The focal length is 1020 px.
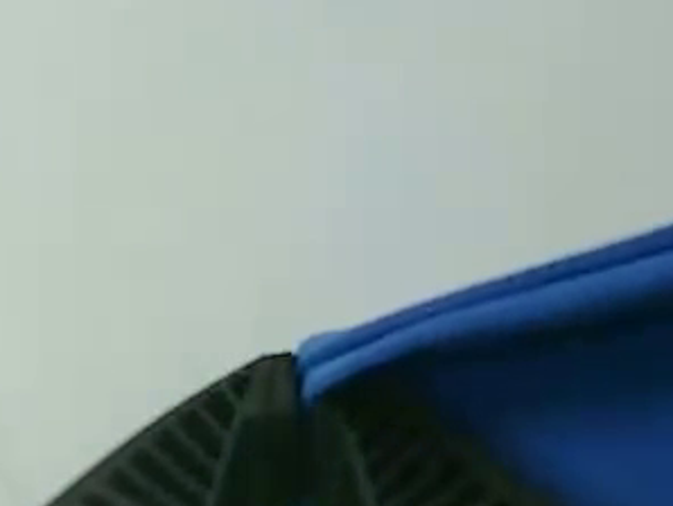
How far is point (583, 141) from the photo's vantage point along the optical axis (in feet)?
1.76

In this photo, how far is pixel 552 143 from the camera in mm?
538

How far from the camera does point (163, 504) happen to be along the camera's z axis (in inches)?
4.05

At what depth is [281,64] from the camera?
0.54 metres

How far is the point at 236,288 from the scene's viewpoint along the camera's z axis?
1.867 ft

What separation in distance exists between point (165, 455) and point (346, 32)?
0.45 meters

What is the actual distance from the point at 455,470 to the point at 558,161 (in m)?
0.45

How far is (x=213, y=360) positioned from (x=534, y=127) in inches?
8.65

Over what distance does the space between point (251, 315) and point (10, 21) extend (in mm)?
206

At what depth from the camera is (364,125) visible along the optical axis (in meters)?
0.55

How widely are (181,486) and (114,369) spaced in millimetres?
492

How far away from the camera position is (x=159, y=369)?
58.2cm

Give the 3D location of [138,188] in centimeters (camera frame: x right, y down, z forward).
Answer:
(-10.9, -3.6, 56.3)

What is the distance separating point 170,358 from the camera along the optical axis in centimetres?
58.0

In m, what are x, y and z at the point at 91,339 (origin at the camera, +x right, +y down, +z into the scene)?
(-0.138, 0.049, 0.582)

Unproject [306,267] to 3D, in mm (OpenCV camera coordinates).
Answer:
(-17, 8, 564)

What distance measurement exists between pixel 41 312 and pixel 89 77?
135 millimetres

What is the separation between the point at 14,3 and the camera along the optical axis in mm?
548
